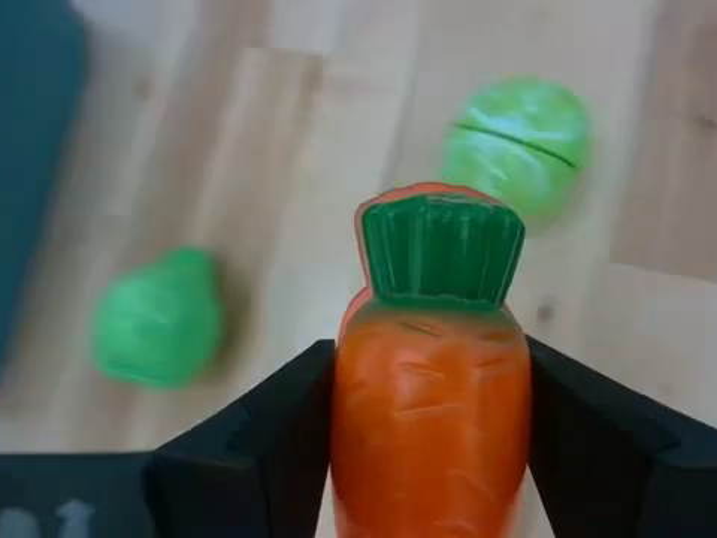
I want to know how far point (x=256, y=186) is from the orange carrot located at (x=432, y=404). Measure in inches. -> 7.0 inches
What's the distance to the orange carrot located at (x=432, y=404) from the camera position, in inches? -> 3.1 inches
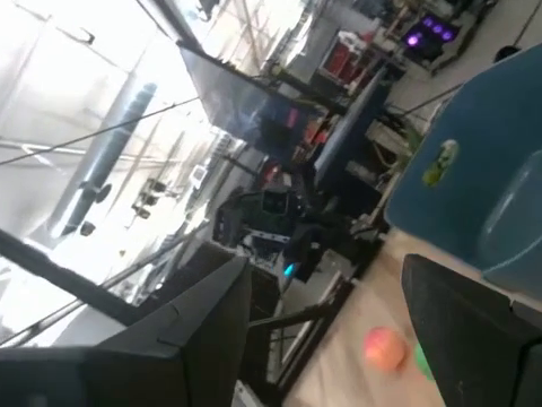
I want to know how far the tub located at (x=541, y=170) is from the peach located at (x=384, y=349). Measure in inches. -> 10.6 inches
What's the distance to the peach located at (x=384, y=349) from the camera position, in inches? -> 17.0 inches
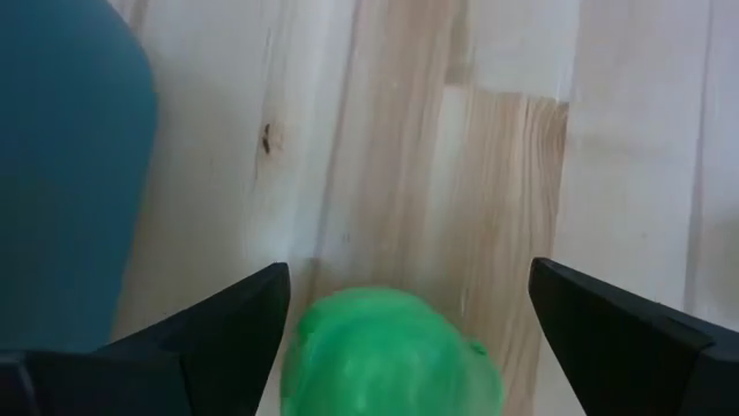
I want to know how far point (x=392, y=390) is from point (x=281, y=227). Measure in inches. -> 2.5 inches
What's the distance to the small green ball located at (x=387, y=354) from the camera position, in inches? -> 3.9 inches
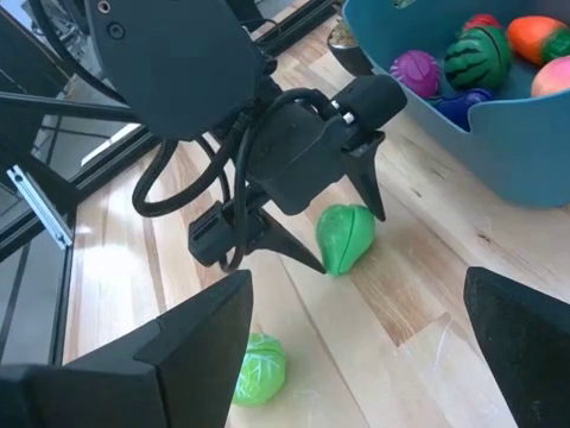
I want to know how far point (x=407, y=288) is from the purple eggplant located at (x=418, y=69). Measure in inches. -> 8.5 inches
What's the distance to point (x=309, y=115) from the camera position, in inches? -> 8.6 inches
